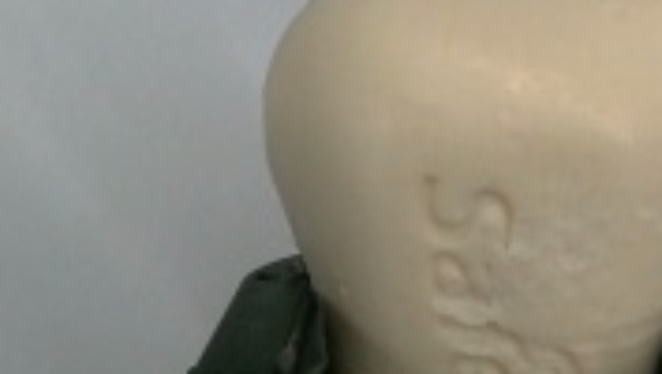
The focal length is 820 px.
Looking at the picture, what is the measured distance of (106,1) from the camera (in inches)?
8.38

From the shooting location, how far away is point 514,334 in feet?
0.247

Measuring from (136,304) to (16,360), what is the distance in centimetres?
3.0

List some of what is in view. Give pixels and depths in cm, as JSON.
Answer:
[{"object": "cream soap bar", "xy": [510, 312], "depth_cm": 7.5}]

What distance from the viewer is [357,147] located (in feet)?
0.243

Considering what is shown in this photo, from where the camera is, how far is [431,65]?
2.83 inches

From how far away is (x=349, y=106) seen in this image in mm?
74

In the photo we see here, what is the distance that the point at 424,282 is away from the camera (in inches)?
2.97

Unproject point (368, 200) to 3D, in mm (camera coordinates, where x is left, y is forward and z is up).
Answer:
(-4, 75, -1)

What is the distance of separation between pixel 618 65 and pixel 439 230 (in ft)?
0.070

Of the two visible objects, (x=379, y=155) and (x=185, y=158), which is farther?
(x=185, y=158)

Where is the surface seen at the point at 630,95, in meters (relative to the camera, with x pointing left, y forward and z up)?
(-0.026, 0.069, 0.008)

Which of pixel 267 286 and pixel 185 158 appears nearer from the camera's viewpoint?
pixel 267 286

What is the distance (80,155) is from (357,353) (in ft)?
0.456

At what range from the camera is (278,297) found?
0.090 metres

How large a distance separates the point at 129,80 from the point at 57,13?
24mm

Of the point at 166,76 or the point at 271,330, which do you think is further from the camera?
the point at 166,76

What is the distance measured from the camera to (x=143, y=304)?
7.70 inches
